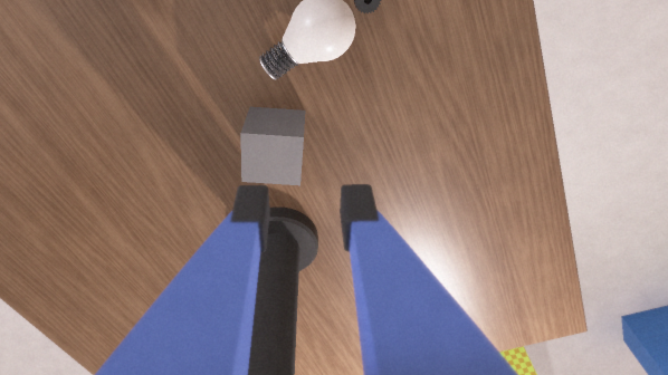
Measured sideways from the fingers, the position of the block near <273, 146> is 0.028 m left.
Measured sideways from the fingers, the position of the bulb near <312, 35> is 0.006 m right.
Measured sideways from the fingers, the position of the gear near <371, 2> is 0.056 m right.
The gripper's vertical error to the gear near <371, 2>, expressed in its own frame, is 0.009 m up.
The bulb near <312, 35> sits 0.306 m from the camera.
